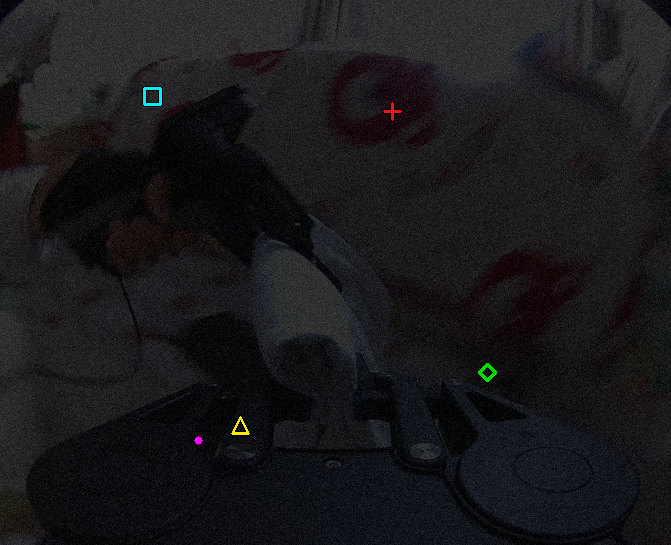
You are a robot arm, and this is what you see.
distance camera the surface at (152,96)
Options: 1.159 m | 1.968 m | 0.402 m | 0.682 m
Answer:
0.682 m
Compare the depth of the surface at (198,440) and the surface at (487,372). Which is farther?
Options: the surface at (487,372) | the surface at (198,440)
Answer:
the surface at (487,372)
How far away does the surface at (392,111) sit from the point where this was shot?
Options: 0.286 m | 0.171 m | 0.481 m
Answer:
0.481 m
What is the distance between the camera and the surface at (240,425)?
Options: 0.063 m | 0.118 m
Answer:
0.063 m
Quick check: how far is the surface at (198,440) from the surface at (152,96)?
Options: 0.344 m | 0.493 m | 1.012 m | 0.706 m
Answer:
1.012 m
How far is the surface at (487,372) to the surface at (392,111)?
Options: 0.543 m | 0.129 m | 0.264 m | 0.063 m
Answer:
0.543 m
